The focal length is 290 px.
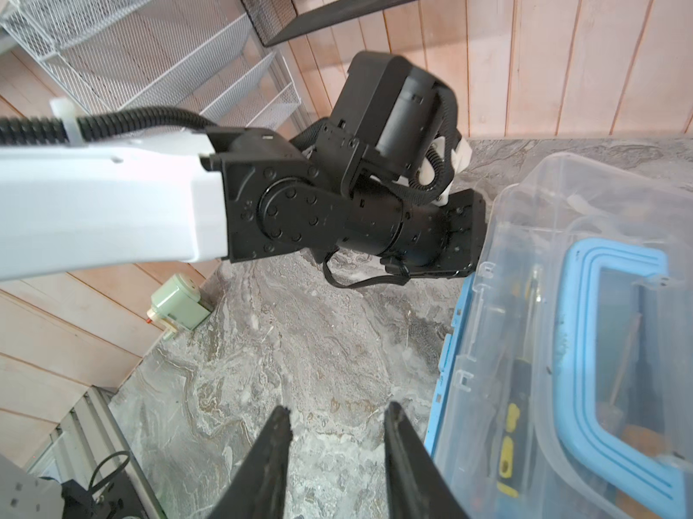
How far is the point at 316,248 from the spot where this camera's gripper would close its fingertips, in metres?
0.10

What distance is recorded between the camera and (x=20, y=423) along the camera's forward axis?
470mm

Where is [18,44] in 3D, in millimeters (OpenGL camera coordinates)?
(-439, 271, -359)

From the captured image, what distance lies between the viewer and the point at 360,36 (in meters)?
0.56

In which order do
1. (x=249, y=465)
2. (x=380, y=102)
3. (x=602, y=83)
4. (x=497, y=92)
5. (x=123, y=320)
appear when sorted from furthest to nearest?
(x=123, y=320)
(x=497, y=92)
(x=602, y=83)
(x=380, y=102)
(x=249, y=465)

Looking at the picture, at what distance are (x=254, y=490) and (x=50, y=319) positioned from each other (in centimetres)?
64.0

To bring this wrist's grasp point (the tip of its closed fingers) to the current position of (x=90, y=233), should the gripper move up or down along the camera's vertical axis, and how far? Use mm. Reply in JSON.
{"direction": "up", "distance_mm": 60}

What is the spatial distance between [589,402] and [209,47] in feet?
2.22

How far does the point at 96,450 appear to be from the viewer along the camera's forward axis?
17.51 inches

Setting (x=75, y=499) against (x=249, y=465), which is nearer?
(x=249, y=465)

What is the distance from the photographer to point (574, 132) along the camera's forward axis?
49.7cm

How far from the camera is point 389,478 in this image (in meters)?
0.09

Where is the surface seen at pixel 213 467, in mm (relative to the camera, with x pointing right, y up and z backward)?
(-171, -250, -367)

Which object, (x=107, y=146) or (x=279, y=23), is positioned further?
(x=279, y=23)

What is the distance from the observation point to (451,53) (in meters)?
0.51

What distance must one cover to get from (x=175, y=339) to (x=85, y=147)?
0.50 meters

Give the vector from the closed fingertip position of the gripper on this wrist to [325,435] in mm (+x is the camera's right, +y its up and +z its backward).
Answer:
(-21, -145, -248)

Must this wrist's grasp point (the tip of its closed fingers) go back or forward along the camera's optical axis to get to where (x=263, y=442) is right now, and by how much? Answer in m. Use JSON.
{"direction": "back", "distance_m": 0.021}

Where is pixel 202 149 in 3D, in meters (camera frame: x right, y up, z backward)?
(-0.072, 0.051, -0.140)

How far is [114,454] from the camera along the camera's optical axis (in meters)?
0.42

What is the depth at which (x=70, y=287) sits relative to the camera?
48.3cm

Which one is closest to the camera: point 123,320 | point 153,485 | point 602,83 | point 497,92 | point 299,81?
point 153,485

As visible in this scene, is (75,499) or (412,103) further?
(75,499)

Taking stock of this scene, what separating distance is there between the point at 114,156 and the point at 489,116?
1.971 feet

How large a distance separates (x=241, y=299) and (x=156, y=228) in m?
0.42

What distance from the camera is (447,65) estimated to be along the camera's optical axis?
1.715 ft

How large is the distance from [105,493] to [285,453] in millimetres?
503
